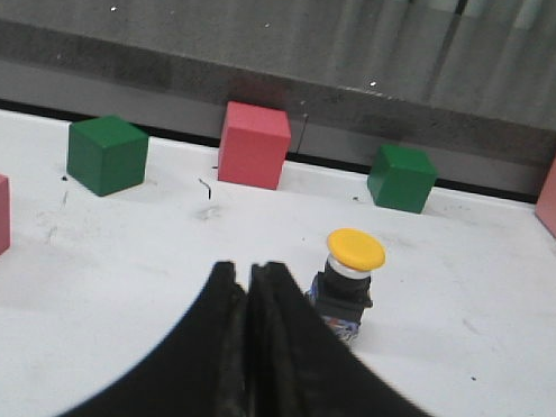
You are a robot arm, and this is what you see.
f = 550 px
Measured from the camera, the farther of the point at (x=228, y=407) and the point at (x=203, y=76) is the point at (x=203, y=76).
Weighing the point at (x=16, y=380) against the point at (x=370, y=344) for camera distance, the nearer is the point at (x=16, y=380).
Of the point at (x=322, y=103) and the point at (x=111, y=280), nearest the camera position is the point at (x=111, y=280).
